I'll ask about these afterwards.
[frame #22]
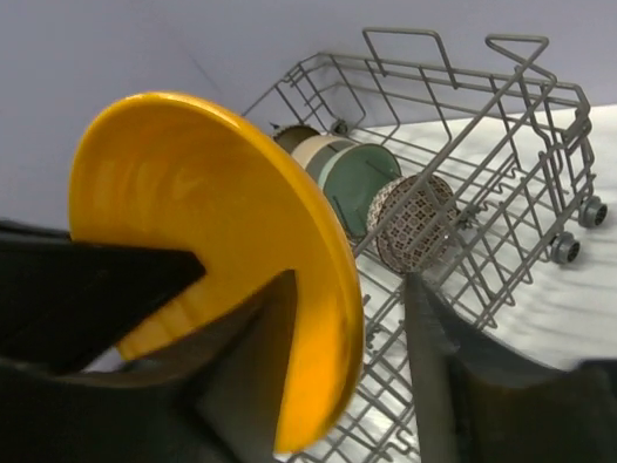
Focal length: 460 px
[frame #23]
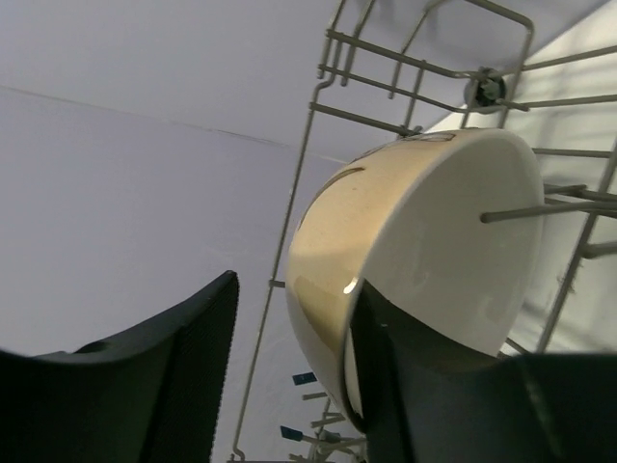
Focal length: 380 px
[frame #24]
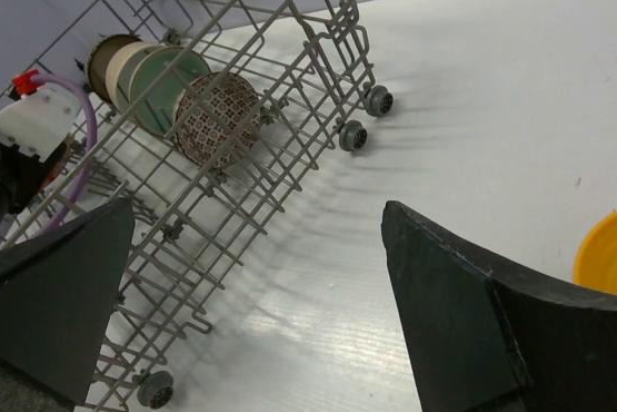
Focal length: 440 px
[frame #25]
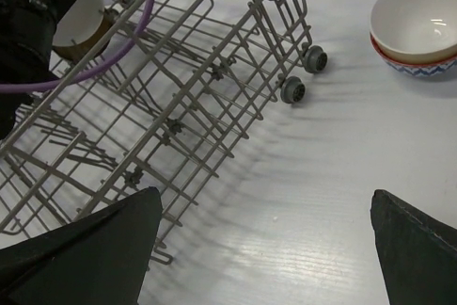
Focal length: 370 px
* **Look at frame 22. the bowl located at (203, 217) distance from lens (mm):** 182
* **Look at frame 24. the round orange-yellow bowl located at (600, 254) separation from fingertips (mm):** 255
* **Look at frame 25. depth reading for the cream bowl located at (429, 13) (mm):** 425
